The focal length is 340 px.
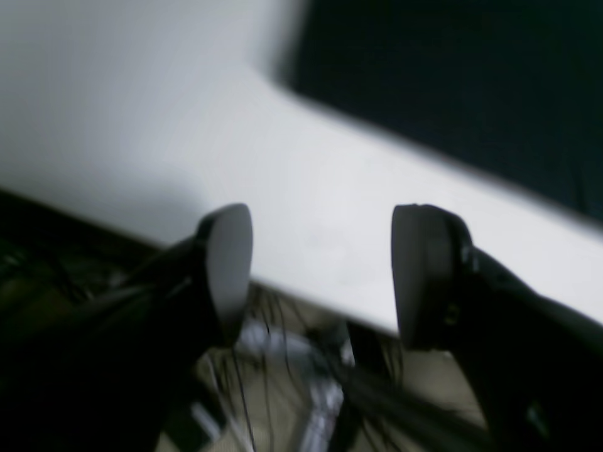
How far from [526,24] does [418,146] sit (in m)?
0.146

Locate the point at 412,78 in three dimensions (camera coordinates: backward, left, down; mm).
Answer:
(-229, -76, -101)

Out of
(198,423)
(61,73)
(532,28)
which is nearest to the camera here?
(61,73)

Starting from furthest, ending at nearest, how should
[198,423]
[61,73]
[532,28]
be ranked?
[198,423], [532,28], [61,73]

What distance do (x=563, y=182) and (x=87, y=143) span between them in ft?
1.069

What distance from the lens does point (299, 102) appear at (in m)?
0.211

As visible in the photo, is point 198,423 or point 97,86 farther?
point 198,423

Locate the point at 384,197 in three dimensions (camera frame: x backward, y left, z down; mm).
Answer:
(-218, -54, -18)

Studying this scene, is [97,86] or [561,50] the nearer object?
[97,86]

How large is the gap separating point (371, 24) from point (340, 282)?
0.170m

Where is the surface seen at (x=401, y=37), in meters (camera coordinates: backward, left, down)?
(-0.229, -0.069, -0.129)

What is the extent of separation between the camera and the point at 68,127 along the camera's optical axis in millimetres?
184

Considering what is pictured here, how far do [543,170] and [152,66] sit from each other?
0.912 feet

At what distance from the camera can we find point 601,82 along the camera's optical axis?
273 millimetres

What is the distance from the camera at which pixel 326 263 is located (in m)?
0.206

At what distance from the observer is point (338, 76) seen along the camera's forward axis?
21.7cm

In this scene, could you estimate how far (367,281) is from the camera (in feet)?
0.690

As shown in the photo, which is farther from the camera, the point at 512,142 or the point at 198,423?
the point at 198,423

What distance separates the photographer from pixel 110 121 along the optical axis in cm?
18.9

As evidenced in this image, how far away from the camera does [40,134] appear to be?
0.181 metres

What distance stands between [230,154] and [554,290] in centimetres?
25.6

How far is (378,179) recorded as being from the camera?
0.218m

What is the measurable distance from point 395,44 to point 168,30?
141 mm
